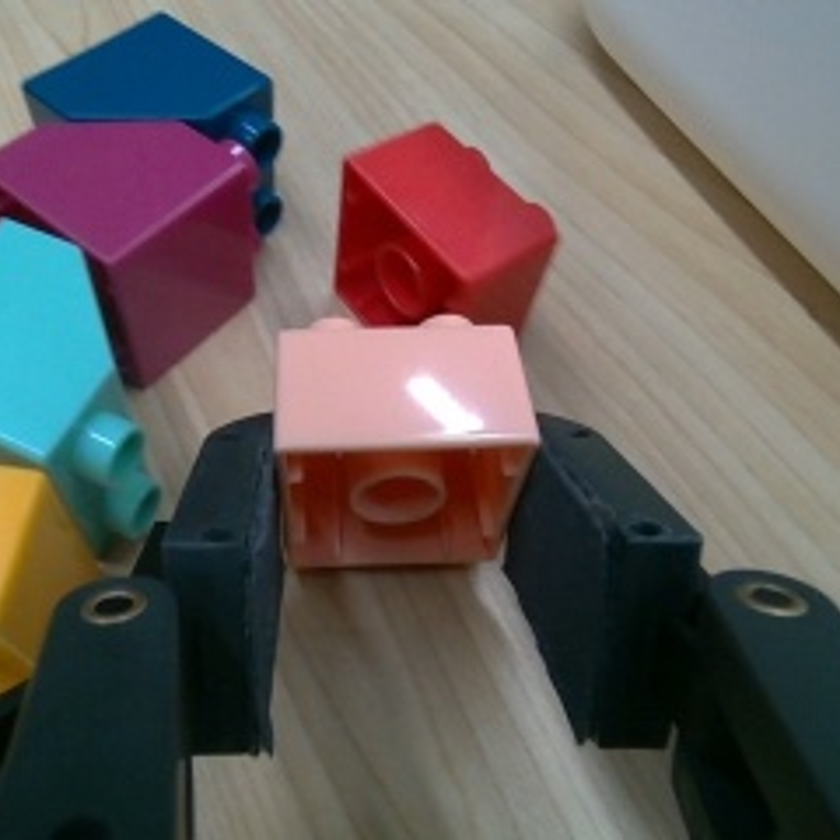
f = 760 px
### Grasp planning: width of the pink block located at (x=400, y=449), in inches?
roughly 1.1 inches

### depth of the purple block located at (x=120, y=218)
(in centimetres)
roughly 11.0 centimetres

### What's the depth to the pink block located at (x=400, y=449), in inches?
roughly 3.1 inches

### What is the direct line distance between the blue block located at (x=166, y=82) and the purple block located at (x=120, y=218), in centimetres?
roughly 3.3 centimetres

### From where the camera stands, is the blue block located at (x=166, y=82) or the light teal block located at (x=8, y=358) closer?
the light teal block

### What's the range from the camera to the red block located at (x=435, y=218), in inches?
roughly 4.5 inches

